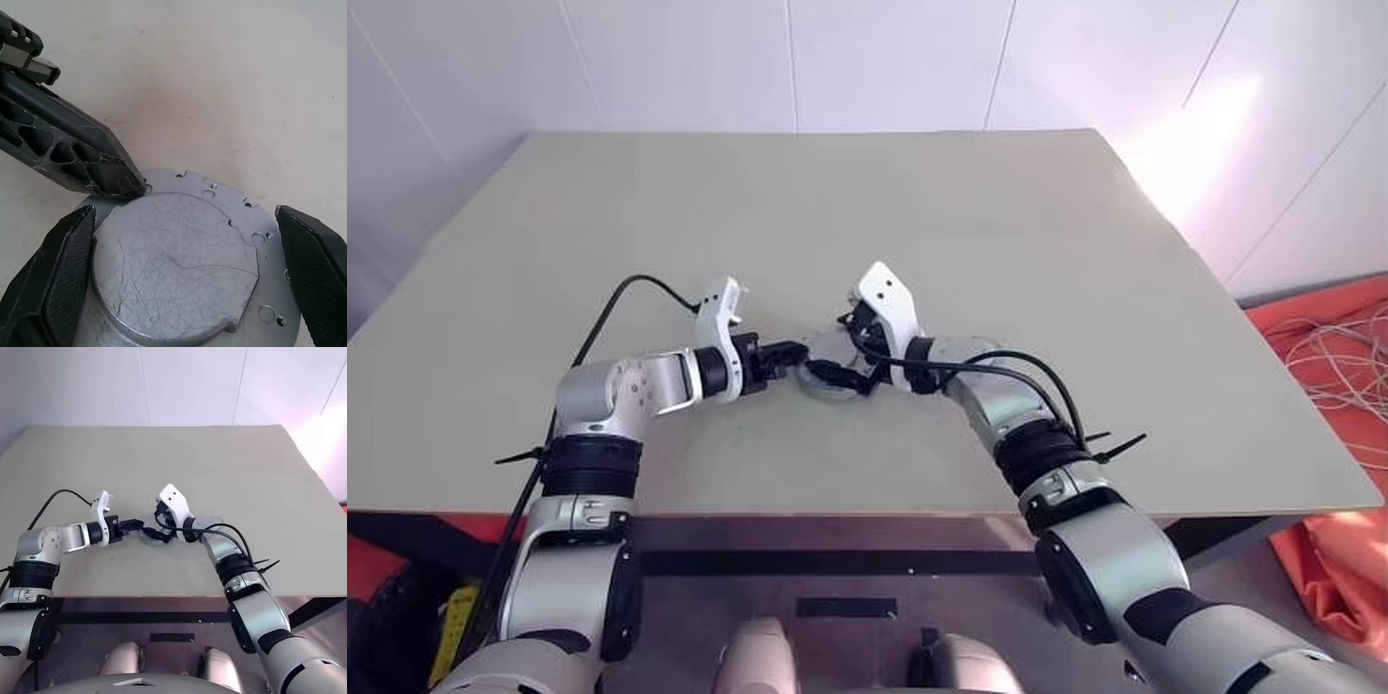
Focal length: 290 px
What's the distance from my viewpoint to the spot at (248,262)? I need it in inches. Its depth is about 3.6 inches.
Which is the more distant of the spot at (218,148) and the spot at (226,245)? the spot at (218,148)
How far does the lid at (176,267) lie from the point of view of this shot? I need it in inches. About 3.5 inches.
please estimate depth for the spot at (115,294)
I need it in inches. It's about 3.2 inches away.
